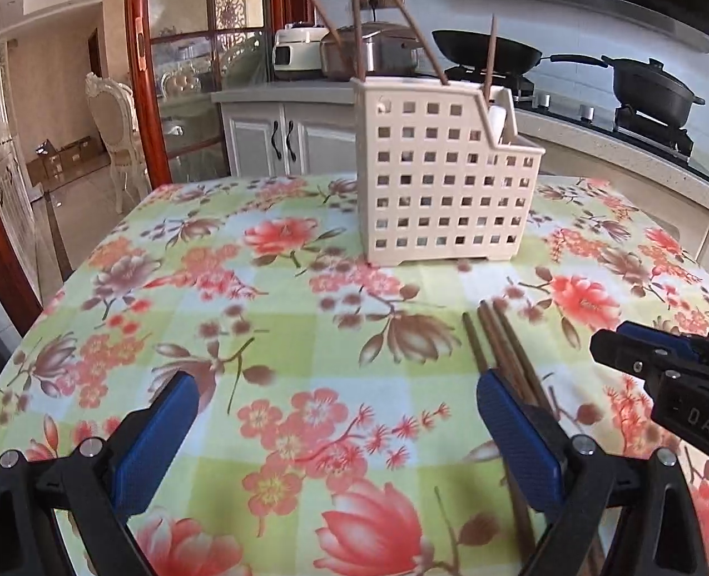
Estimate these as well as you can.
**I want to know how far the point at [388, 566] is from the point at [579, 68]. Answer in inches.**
50.8

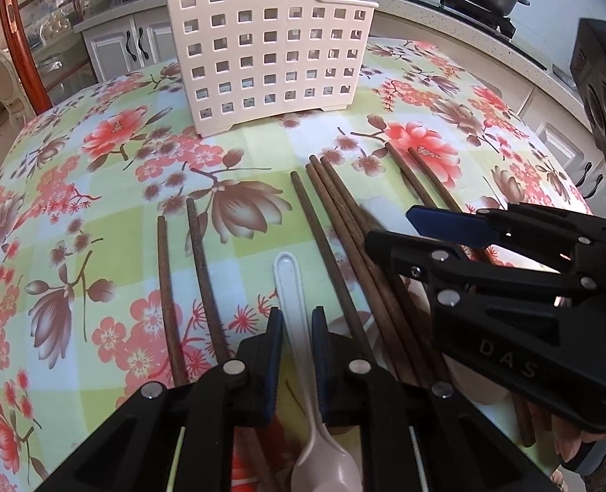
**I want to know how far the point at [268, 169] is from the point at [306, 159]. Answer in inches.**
1.2

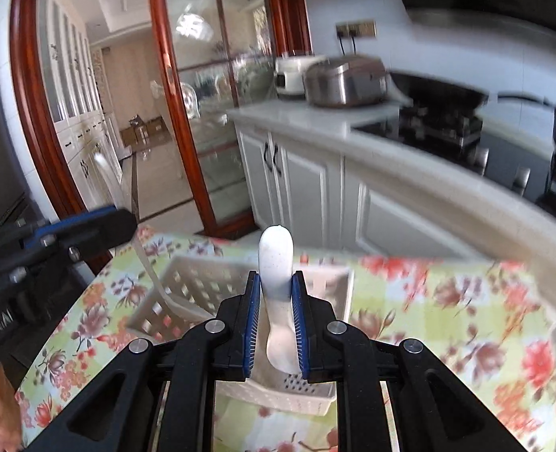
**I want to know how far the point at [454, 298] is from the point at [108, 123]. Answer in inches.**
189.3

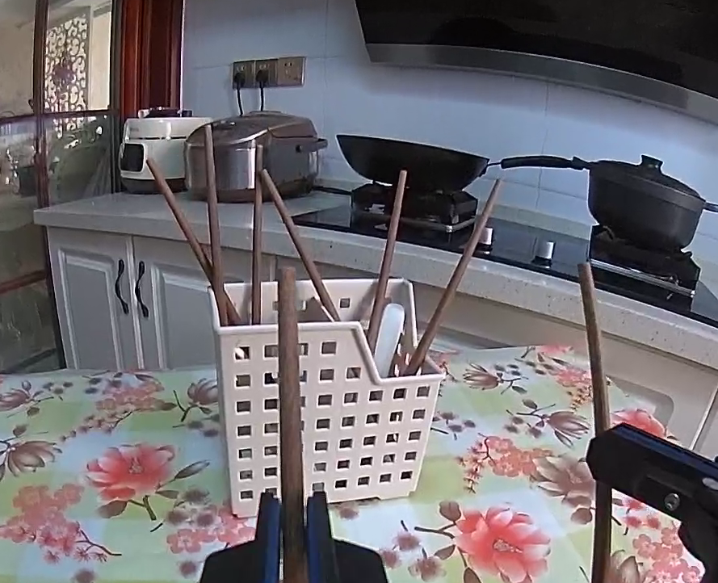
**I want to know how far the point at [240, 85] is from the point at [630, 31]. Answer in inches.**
44.5

